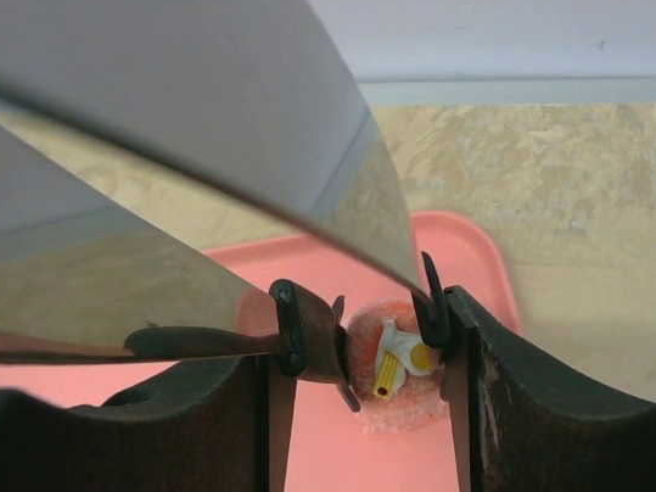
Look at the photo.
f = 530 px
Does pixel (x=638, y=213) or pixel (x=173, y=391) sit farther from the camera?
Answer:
pixel (x=638, y=213)
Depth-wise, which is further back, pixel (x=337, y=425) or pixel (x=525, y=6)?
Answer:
pixel (x=525, y=6)
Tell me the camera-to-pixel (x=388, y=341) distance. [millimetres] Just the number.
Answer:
129
